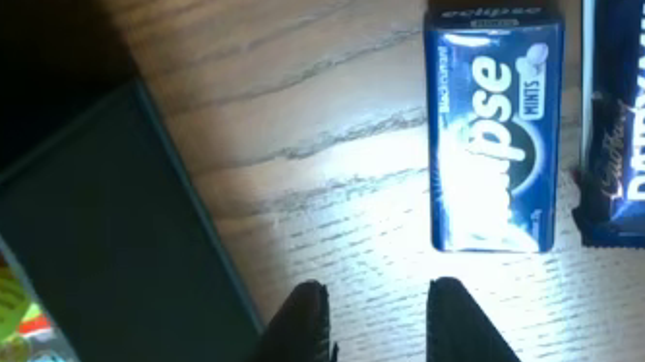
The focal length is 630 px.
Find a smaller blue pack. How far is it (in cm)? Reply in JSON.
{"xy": [494, 45], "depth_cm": 17.4}
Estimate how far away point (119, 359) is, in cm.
17.4
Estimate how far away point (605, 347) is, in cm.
23.7
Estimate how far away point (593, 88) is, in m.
0.19
